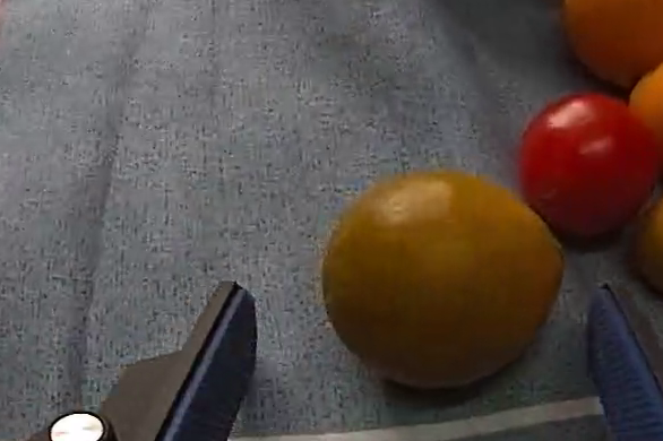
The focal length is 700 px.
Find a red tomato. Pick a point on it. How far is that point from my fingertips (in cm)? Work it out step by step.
Where the fingertips would meet: pixel (418, 306), depth ≈ 13.1 cm
Red tomato: pixel (586, 150), depth ≈ 13.6 cm
Ahead = object depth − fingertip depth = 13.6 − 13.1 = 0.5 cm
Right of the fingertips ≈ 3.3 cm
Down from the fingertips ≈ -3.0 cm
Total distance = √(ahead² + right² + down²) = √(0.5² + 3.3² + (-3.0)²) = 4.5 cm
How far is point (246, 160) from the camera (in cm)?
15.5
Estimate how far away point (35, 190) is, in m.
0.143
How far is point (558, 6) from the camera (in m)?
0.198
